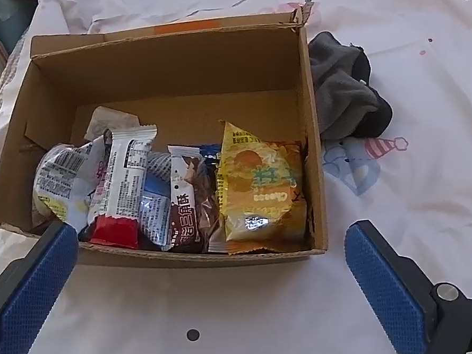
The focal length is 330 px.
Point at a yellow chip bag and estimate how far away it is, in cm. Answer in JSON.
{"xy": [260, 177], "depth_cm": 24.8}
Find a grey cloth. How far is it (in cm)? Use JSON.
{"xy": [349, 107], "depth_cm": 33.4}
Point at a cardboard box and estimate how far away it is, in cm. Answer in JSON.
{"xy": [187, 78], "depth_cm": 34.1}
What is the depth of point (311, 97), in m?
0.23
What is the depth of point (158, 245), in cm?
24.7
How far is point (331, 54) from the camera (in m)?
0.36
